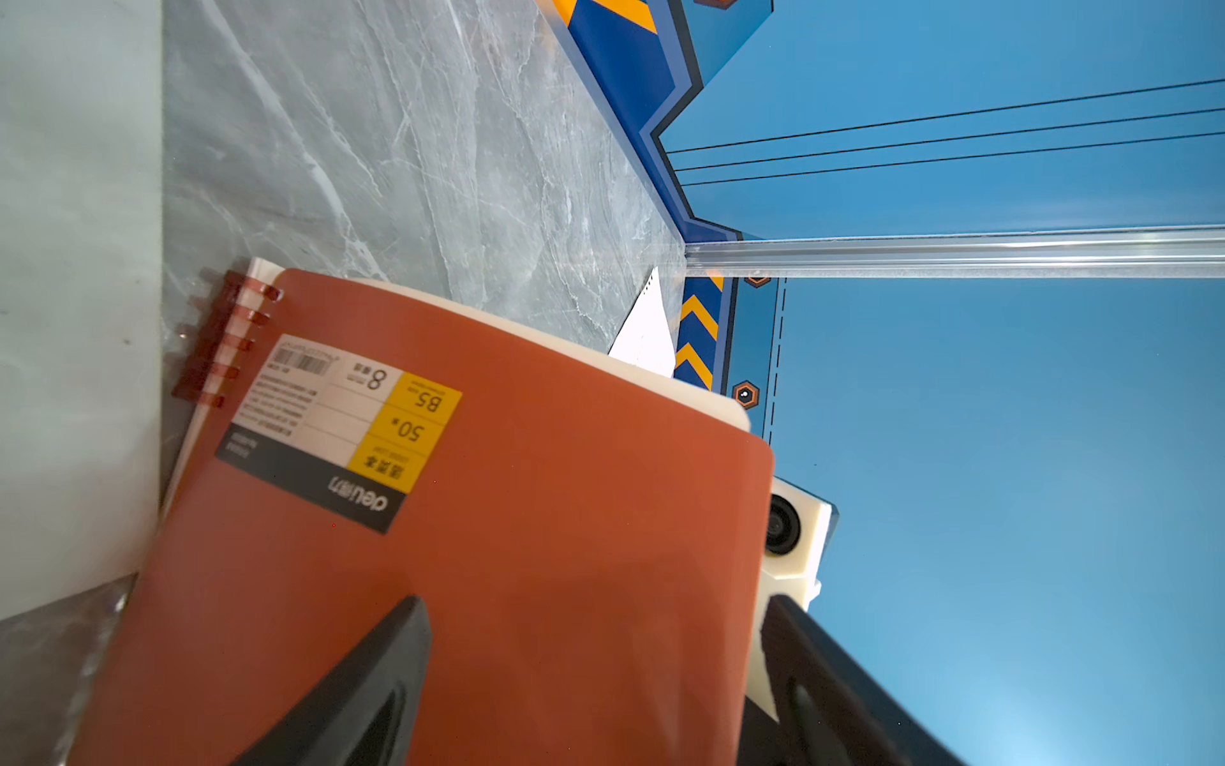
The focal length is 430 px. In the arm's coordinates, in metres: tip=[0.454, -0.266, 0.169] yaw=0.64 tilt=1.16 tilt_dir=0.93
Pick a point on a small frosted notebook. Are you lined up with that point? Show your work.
Small frosted notebook: at (431, 453)
Going straight down, the gripper lands at: (595, 617)
Error right in the image ≈ 0.006 m (measured parallel to the ground, though from here the point appears left of the landing spot)
Error up in the image ≈ 0.027 m
Image right, in the arm's axes = (cos(yaw), sin(yaw)) = (cos(0.64), sin(0.64)) = (0.802, 0.597)
Image up, in the arm's axes = (-sin(yaw), cos(yaw)) = (-0.597, 0.802)
Move = error right × image right + error up × image up = 0.006 × (0.802, 0.597) + 0.027 × (-0.597, 0.802) = (-0.011, 0.025) m
New position = tip + move = (0.454, -0.266) + (-0.011, 0.025) = (0.443, -0.241) m
Length of the move = √((-0.011)² + 0.025²) = 0.027 m
Lined up (within 0.02 m)? 0.027 ≥ 0.02, so no
